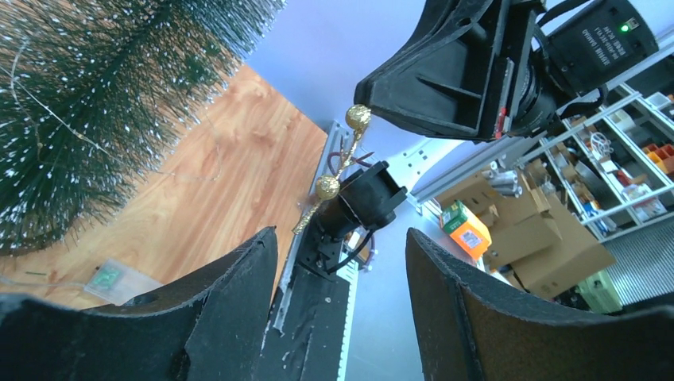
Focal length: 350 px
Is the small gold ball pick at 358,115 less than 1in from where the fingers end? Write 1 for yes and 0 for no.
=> 0
